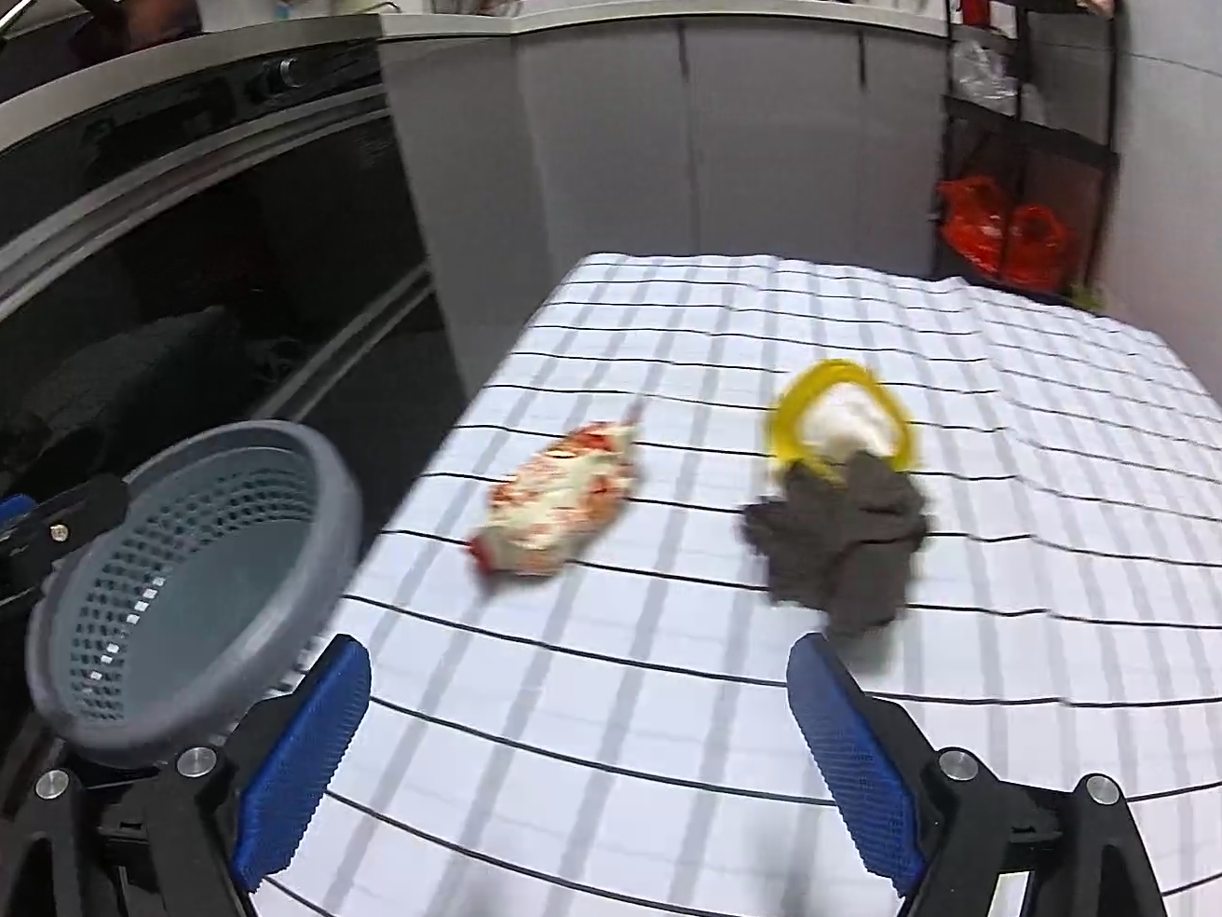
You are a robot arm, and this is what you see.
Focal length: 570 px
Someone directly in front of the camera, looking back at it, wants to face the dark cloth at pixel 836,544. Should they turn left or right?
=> Left
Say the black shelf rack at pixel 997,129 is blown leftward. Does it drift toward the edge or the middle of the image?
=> The middle
